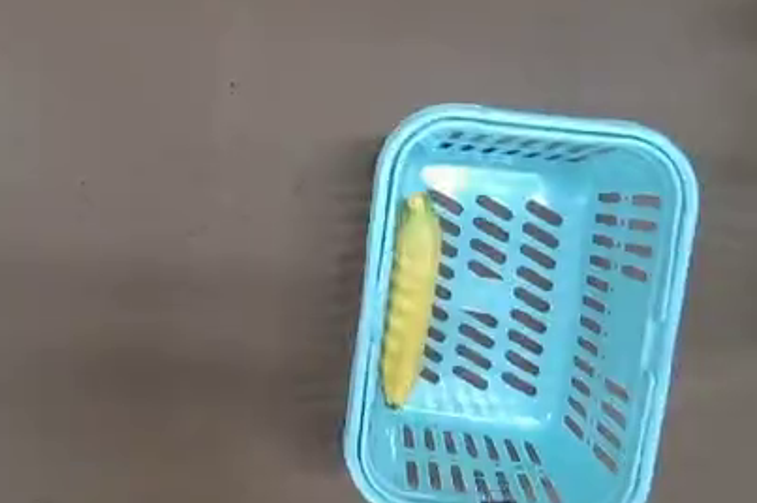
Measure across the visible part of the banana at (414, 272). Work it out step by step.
Actual size ≈ 18.0 cm
Edges: (396, 408), (425, 192)
Apparent size = √((425 − 396)² + (408 − 192)²) = 218 px
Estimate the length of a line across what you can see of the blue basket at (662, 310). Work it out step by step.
Actual size ≈ 20.2 cm
Edges: (358, 300), (675, 344)
Apparent size = √((675 − 358)² + (344 − 300)²) = 320 px
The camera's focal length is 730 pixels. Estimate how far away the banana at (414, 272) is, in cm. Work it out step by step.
Depth = focal length × actual size / apparent size = 730 × 18.0 / 218 = 60.3 cm
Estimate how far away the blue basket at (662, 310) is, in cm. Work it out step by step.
Depth = focal length × actual size / apparent size = 730 × 20.2 / 320 = 46.1 cm
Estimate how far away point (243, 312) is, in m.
0.633
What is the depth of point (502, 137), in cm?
49.0
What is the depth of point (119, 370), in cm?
64.8
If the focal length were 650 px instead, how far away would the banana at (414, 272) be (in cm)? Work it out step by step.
Depth = focal length × actual size / apparent size = 650 × 18.0 / 218 = 53.7 cm
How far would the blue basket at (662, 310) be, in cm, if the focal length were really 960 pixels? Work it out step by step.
Depth = focal length × actual size / apparent size = 960 × 20.2 / 320 = 60.6 cm
